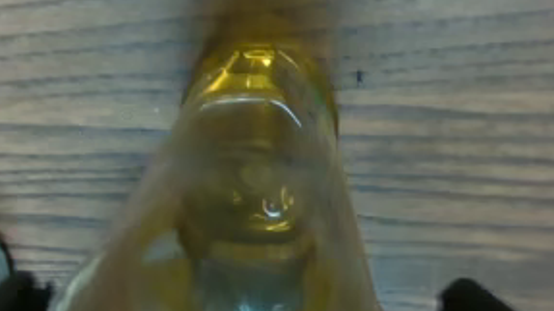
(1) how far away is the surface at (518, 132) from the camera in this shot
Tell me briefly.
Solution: The surface at (518, 132) sits about 7.5 inches away.
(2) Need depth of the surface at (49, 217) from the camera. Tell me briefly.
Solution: It's about 7.9 inches away.
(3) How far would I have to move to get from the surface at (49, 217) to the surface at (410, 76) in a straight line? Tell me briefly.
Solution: Approximately 4.8 inches.
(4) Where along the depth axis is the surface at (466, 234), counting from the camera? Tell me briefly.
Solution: That's 7.9 inches.
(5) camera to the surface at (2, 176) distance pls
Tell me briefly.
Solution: About 7.8 inches.
